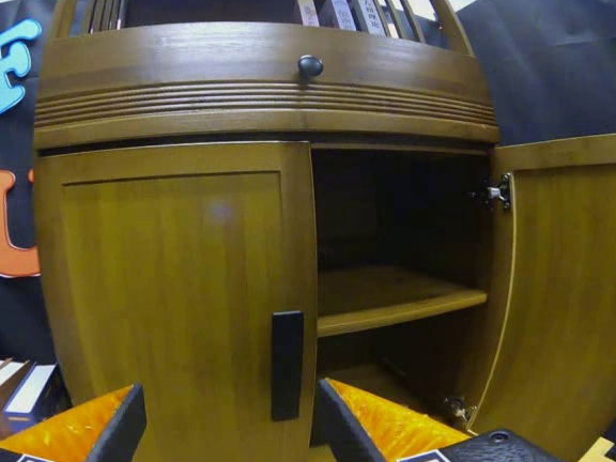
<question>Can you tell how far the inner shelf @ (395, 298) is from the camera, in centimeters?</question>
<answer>46.0 cm.</answer>
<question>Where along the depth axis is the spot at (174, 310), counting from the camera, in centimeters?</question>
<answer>30.4 cm.</answer>
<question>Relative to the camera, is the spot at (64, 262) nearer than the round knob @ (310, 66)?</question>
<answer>Yes.</answer>
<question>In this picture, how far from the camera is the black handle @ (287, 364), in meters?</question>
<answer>0.329 m.</answer>
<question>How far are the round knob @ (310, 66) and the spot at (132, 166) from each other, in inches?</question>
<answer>8.3 in.</answer>
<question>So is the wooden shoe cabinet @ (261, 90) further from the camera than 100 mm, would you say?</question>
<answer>Yes.</answer>
